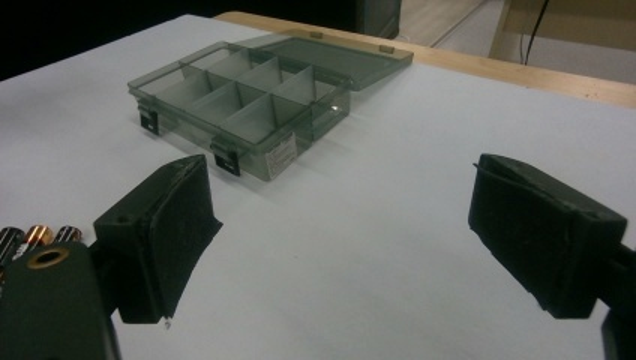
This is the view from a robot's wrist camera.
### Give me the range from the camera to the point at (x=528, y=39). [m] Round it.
Depth: 1.38 meters.

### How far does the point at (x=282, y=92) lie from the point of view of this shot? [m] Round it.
The camera is 0.31 meters from the point at (x=282, y=92).

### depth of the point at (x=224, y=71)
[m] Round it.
I'd estimate 0.36 meters.

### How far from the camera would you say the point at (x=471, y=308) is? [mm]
183 millimeters, roughly.

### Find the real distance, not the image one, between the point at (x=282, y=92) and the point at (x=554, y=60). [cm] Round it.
Approximately 193 centimeters.

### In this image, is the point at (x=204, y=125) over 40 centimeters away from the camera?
no

